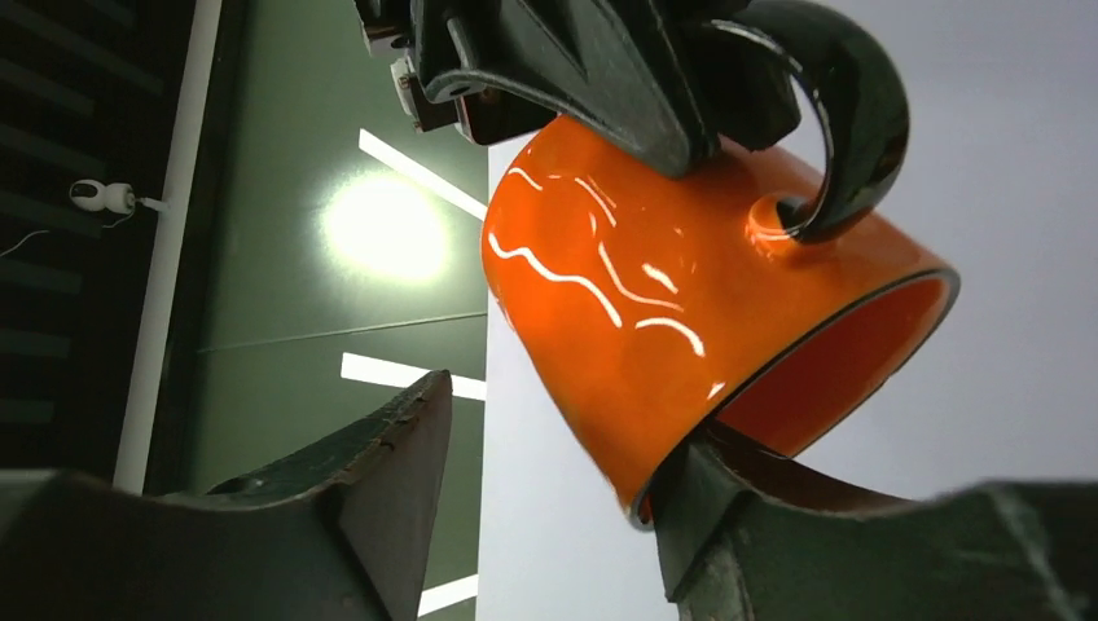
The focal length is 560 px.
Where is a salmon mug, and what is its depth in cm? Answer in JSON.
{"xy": [719, 294], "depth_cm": 10.1}
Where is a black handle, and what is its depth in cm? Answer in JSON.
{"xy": [806, 38], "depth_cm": 8.6}
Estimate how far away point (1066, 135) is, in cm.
56.3
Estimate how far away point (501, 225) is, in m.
0.134
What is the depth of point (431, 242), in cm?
193.8
